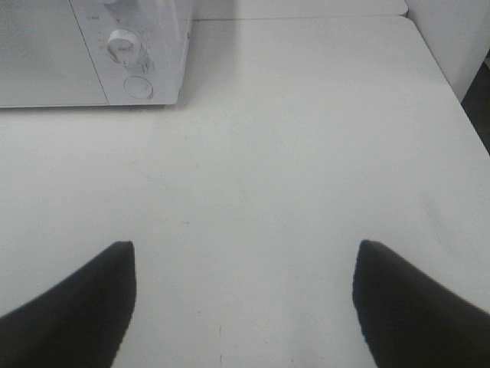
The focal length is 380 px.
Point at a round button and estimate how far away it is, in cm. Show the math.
Pixel: (138, 87)
Edges: (124, 87), (151, 87)
Apparent size = 151 − 124 = 27 px
Real size ≈ 3.5 cm
Depth = focal length × real size / apparent size = 380 × 3.5 / 27 = 49.3 cm
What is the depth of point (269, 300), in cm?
36.3
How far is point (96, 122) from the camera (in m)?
0.527
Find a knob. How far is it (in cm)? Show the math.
Pixel: (125, 45)
Edges: (117, 62), (132, 32)
Apparent size = √((132 − 117)² + (62 − 32)²) = 34 px
Real size ≈ 3.9 cm
Depth = focal length × real size / apparent size = 380 × 3.9 / 34 = 43.6 cm
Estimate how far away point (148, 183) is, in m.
0.457
